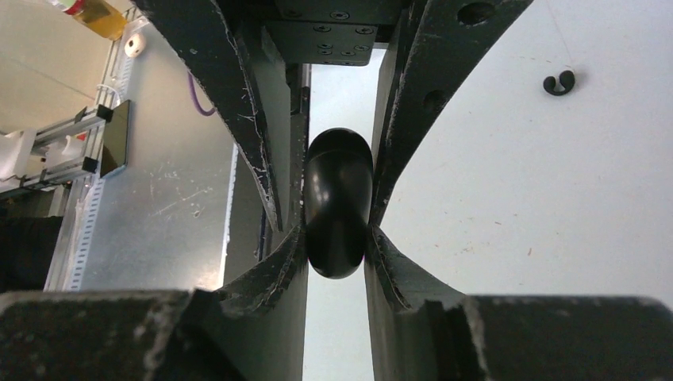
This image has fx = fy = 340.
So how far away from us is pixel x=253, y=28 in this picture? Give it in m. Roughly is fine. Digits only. 0.10
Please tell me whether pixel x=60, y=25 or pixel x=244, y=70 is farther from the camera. pixel x=60, y=25
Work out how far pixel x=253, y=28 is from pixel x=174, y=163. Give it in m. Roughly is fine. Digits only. 0.54
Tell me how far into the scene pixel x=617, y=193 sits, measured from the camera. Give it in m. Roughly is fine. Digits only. 0.29
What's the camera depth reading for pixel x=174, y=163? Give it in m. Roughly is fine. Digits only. 0.58
